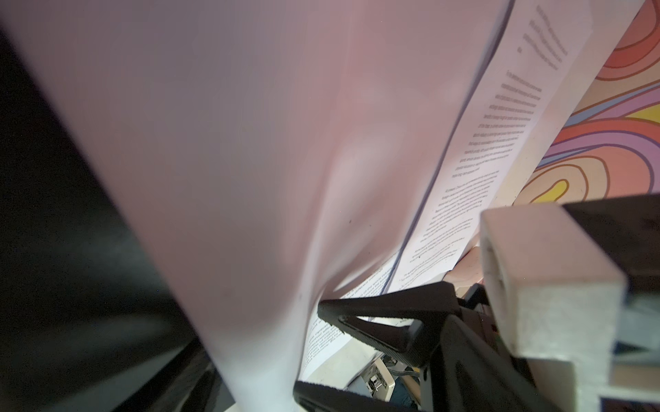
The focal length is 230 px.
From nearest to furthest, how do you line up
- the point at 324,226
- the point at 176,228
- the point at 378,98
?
1. the point at 176,228
2. the point at 378,98
3. the point at 324,226

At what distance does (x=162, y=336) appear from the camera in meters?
0.081

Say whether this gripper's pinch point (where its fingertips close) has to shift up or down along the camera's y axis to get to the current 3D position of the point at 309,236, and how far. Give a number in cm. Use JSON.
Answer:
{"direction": "up", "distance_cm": 3.7}

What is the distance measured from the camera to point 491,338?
11.2 cm

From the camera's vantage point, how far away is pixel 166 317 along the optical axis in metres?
0.078

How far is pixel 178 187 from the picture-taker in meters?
0.060

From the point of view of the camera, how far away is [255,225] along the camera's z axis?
82 mm

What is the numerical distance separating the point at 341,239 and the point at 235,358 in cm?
7.5

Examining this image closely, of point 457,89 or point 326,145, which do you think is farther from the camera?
point 457,89

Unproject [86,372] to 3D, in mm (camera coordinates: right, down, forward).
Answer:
(-74, 48, 70)

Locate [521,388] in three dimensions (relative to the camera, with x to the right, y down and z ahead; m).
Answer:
(0.050, 0.046, 0.061)

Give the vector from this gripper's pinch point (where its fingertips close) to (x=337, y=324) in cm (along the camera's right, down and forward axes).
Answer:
(0.4, 2.4, 5.7)

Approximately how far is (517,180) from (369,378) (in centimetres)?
39.8

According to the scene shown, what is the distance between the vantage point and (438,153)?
141mm

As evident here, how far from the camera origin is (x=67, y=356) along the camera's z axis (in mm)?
64

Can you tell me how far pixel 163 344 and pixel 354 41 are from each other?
11.6 centimetres

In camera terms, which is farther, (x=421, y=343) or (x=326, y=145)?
(x=421, y=343)

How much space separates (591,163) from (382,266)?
0.559 metres

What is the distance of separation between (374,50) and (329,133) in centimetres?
2.8

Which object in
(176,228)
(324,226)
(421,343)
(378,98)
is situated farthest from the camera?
(421,343)

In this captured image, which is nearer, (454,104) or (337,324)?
(454,104)

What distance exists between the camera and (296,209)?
91 millimetres

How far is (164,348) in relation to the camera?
84 mm

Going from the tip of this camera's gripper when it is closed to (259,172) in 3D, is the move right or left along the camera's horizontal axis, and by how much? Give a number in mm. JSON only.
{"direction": "left", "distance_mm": 22}

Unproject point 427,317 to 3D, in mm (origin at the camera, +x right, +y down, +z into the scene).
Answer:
(53, 60, 129)

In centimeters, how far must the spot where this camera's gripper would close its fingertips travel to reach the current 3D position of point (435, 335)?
7.8

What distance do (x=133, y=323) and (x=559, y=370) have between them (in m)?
0.124
